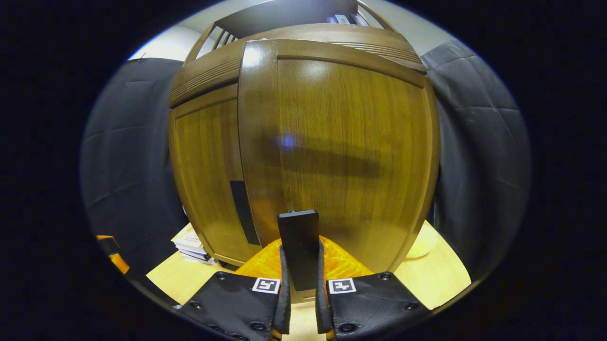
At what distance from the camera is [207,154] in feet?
0.819

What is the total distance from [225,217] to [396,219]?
341 millimetres

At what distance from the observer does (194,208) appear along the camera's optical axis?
0.306 m

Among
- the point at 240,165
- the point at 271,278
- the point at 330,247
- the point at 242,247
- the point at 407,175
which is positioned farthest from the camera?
the point at 242,247

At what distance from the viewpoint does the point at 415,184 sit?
197 mm

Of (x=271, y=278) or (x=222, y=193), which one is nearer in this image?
(x=271, y=278)

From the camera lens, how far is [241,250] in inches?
12.74

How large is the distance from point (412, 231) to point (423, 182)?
11.9cm

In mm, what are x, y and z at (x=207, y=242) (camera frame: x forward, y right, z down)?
(351, -295, 237)

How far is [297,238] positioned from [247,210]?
150mm

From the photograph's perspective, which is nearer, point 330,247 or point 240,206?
point 330,247

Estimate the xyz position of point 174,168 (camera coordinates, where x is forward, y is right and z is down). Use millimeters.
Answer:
(281, -331, -17)

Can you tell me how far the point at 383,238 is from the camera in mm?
237

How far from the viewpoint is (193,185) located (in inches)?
11.09

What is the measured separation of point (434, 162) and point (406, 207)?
9.9cm

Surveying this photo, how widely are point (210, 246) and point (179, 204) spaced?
0.711 m

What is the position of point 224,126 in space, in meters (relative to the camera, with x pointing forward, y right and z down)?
(0.229, -0.141, -0.095)

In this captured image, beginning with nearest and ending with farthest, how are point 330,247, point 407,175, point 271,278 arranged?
1. point 271,278
2. point 330,247
3. point 407,175

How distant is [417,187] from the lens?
0.198m

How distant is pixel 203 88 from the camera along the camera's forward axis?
20.9 cm

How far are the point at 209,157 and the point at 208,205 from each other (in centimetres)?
12.9

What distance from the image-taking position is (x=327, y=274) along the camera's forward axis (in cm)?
7.6

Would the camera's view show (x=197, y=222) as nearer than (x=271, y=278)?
No
